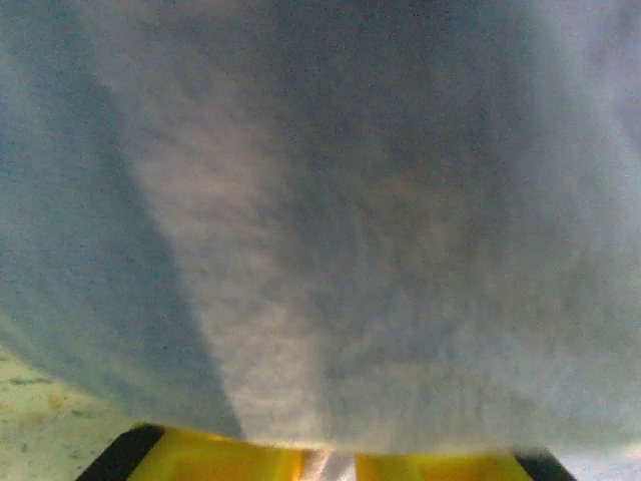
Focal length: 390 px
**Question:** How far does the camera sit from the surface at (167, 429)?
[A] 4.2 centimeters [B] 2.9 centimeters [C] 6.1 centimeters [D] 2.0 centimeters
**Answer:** C

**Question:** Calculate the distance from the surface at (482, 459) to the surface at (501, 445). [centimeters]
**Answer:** 0.6 centimeters

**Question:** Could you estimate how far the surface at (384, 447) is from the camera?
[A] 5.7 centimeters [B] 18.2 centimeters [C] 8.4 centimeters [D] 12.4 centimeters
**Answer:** A

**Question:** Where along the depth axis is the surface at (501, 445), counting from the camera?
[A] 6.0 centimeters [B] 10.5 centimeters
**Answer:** A

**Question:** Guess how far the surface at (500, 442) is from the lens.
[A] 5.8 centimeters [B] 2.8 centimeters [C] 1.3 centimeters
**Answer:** A

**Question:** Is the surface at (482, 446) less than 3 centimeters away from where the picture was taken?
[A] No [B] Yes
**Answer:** A

